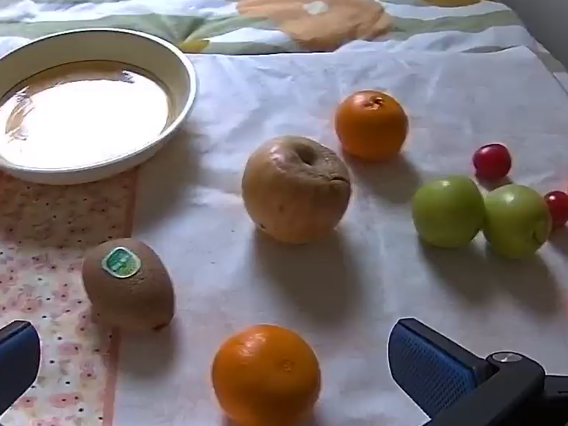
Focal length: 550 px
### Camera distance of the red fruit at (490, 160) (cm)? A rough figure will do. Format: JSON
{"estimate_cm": 41}

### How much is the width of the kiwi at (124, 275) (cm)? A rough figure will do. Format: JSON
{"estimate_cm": 5}

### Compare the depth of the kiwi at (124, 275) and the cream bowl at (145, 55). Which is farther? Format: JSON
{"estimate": "cream bowl"}

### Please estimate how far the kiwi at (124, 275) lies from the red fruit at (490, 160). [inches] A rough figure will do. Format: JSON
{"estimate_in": 12}

